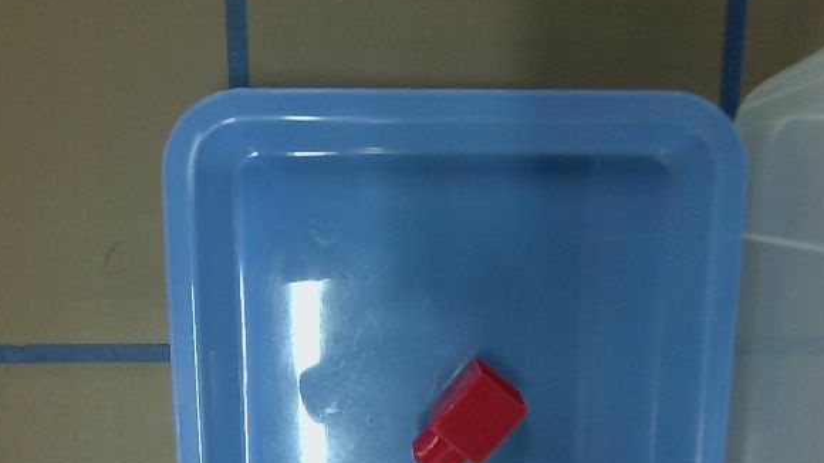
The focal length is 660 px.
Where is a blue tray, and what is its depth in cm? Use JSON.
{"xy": [367, 239], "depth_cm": 32.7}
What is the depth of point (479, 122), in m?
0.30
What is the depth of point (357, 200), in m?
0.32
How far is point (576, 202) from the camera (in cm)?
32.6
